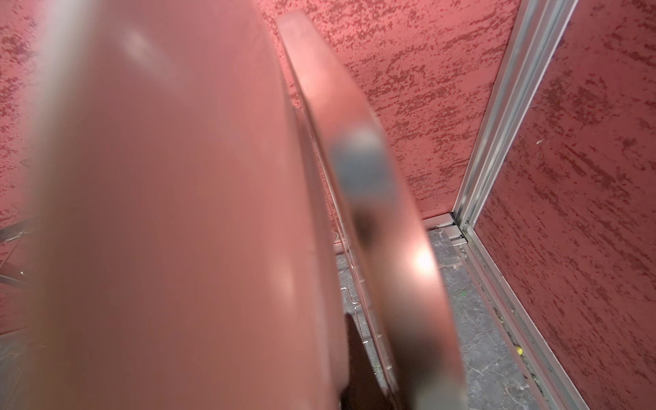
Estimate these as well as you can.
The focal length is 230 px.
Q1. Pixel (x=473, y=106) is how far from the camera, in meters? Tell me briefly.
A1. Measured from the camera, pixel (x=473, y=106) is 0.315 meters away.

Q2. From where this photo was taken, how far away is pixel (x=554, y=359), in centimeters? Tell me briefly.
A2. In this image, the depth of pixel (x=554, y=359) is roughly 34.9 centimeters.

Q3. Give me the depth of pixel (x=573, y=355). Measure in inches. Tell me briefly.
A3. Pixel (x=573, y=355) lies at roughly 12.6 inches from the camera.

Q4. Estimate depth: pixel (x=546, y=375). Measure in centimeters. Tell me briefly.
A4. The distance from the camera to pixel (x=546, y=375) is 33.4 centimeters.

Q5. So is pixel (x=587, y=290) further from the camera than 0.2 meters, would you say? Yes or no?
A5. Yes

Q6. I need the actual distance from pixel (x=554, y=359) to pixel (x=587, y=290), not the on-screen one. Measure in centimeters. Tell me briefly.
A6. A straight line from pixel (x=554, y=359) to pixel (x=587, y=290) would be 14.8 centimeters long.

